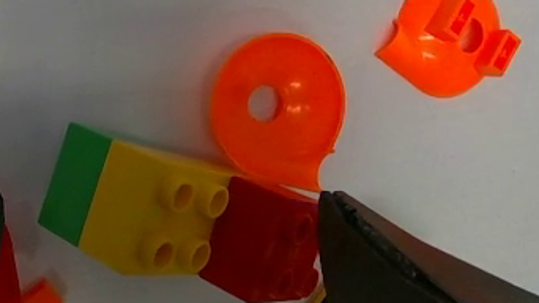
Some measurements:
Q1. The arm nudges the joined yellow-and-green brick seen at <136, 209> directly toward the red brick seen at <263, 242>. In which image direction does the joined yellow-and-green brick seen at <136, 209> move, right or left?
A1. right

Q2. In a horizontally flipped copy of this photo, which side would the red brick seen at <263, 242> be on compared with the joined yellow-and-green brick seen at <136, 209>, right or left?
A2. left

